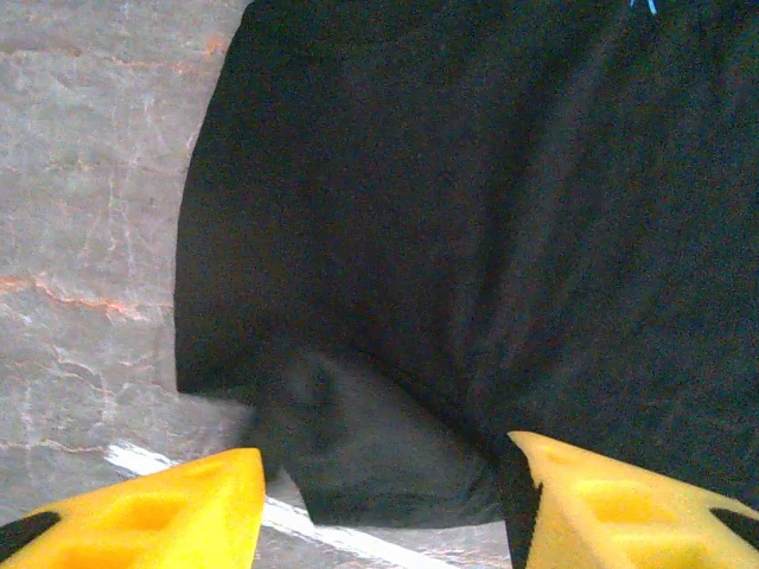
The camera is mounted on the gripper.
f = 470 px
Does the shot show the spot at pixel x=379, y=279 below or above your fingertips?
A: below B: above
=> B
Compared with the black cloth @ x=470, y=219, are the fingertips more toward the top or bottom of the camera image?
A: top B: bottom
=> B
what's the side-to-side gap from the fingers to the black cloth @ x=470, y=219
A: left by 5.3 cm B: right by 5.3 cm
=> B
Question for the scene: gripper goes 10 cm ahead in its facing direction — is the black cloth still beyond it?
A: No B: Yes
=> B
